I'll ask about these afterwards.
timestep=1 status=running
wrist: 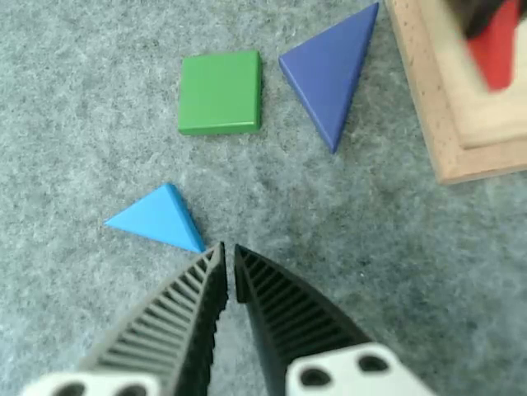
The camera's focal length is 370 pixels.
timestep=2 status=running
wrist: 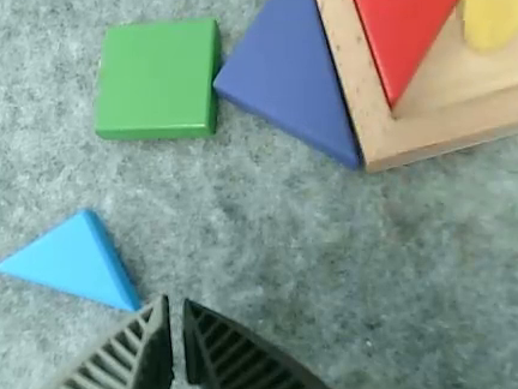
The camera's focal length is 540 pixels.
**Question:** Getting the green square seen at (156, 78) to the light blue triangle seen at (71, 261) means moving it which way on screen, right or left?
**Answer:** Left.

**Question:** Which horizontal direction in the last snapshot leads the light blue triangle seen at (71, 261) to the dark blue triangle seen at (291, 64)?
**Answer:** Right.

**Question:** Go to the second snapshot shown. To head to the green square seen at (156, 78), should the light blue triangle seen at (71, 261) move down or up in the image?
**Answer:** Up.

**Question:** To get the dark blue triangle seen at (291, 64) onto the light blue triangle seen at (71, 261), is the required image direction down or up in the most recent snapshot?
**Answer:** Down.

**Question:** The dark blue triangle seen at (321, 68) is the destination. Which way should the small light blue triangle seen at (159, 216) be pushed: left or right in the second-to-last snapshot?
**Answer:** Right.

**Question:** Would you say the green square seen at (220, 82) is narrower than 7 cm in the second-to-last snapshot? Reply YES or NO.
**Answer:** YES.

